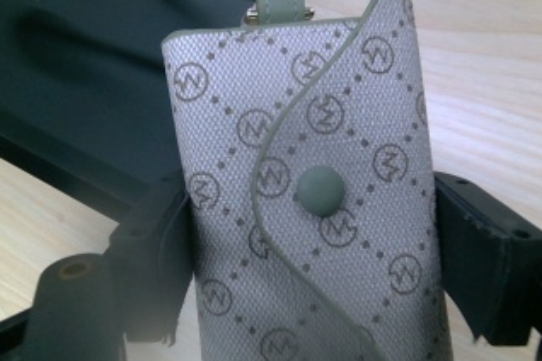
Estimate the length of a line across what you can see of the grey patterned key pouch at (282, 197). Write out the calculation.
True span ≈ 5.3 cm
Edges: (194, 209), (432, 179)
Span in the image = sqrt((432 - 194)^2 + (209 - 179)^2) = 240 px
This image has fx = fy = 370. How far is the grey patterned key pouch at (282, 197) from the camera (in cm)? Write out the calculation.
Depth = focal length * true span / span in the image = 370 * 5.3 / 240 = 8.2 cm
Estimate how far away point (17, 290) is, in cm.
26.2
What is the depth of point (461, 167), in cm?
18.8
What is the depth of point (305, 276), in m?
0.079
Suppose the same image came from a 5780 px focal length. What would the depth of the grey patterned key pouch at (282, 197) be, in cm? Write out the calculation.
Depth = focal length * true span / span in the image = 5780 * 5.3 / 240 = 127.6 cm
